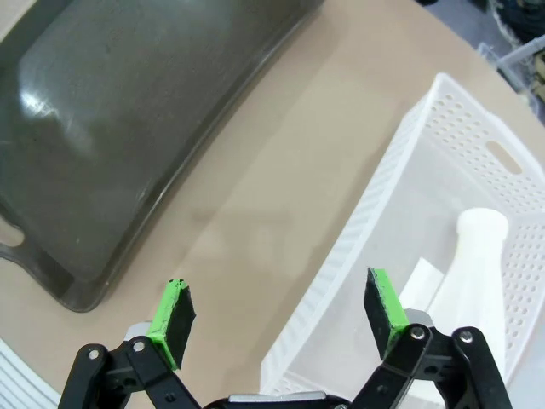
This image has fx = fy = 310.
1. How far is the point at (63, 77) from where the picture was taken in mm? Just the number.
234
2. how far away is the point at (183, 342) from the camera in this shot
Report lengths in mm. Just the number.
123
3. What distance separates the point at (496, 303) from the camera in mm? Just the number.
214
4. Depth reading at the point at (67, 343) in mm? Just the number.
222
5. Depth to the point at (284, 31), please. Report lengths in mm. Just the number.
265
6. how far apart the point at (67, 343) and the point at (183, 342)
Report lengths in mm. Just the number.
191
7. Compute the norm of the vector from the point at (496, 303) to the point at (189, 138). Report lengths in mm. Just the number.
303
